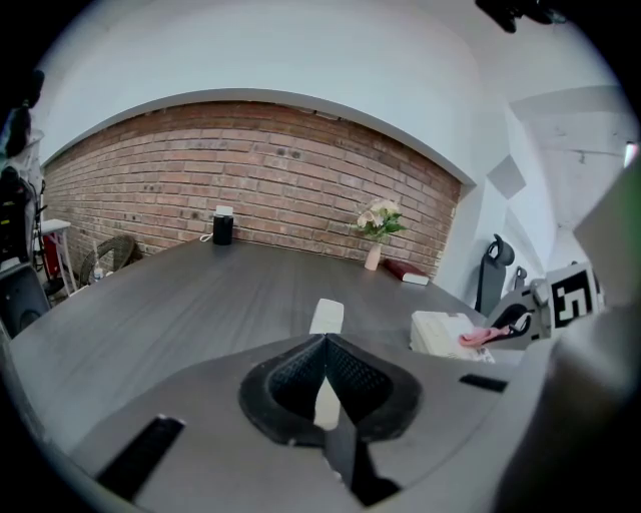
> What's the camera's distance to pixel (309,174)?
25.3 inches from the camera.
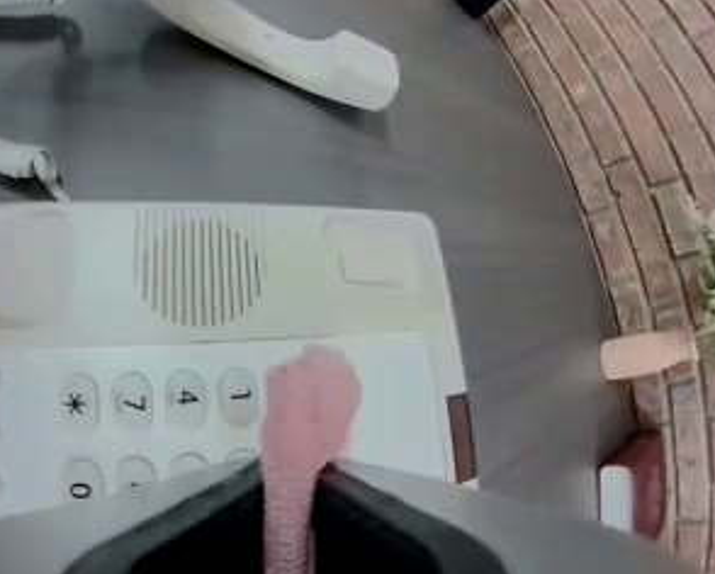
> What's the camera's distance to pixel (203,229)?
5.2 inches from the camera.
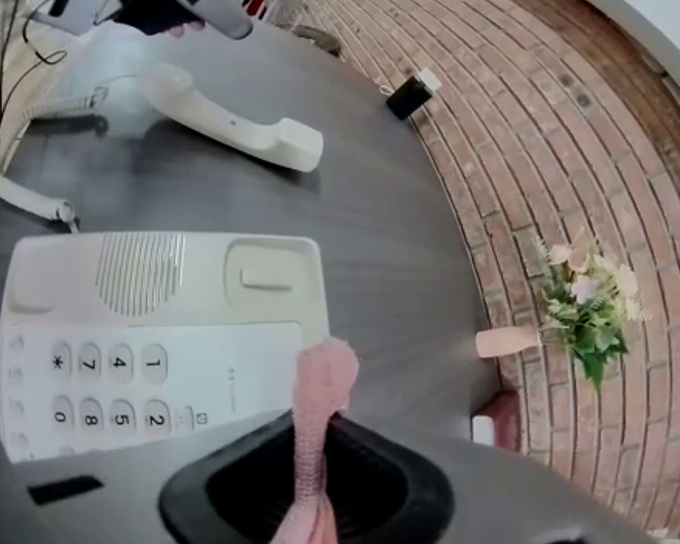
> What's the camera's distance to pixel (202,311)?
4.4 inches from the camera.
